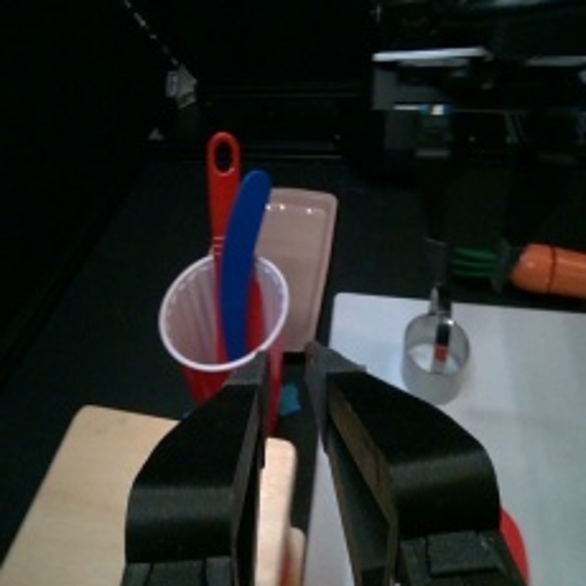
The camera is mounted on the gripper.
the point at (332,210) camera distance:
52 centimetres
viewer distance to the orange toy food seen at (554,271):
39 centimetres
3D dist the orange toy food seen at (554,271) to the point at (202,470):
42 centimetres
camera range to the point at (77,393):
40 centimetres
